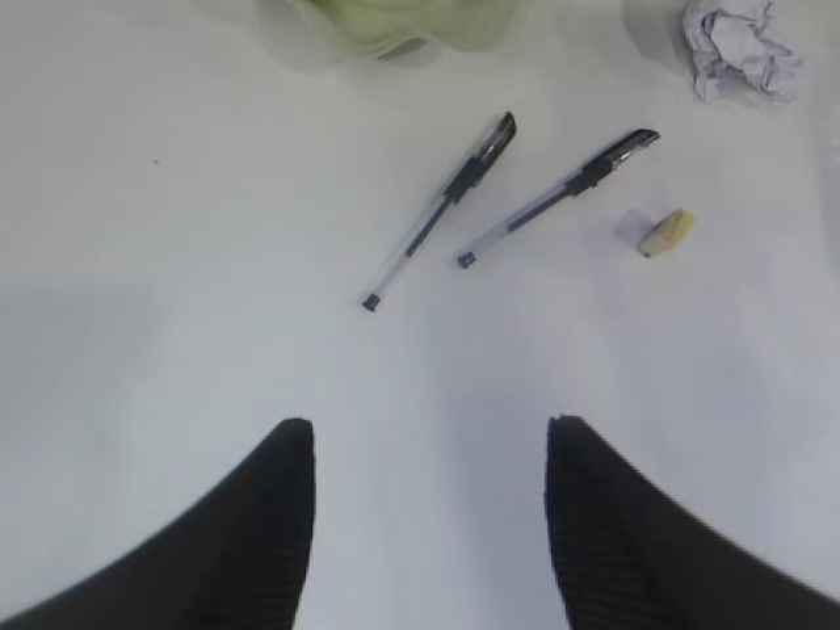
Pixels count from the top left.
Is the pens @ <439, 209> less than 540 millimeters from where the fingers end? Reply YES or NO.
YES
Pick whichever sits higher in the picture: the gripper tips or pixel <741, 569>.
The gripper tips.
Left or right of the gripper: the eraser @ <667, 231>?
Right.
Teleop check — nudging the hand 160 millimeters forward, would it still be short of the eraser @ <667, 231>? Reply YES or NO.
YES
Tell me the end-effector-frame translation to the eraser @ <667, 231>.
136 millimeters right, then 27 millimeters down, then 258 millimeters forward.
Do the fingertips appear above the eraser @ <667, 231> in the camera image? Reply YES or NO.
NO.
